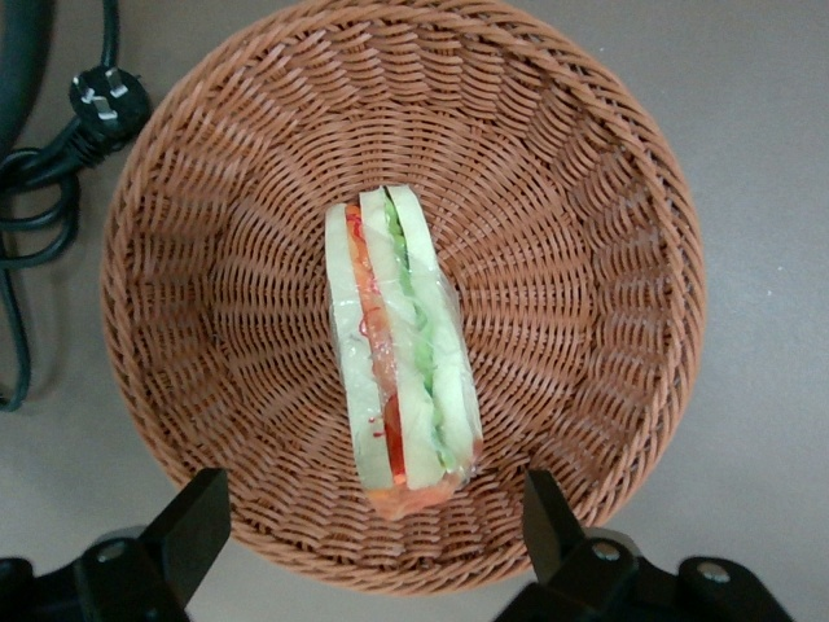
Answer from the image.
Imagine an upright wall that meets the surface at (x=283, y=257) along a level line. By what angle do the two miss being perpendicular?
6 deg
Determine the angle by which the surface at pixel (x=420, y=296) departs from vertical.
44 deg
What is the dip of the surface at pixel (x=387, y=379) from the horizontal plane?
38 deg
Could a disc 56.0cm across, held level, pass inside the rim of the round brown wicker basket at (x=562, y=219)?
no
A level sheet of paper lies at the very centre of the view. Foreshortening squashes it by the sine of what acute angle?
80 deg
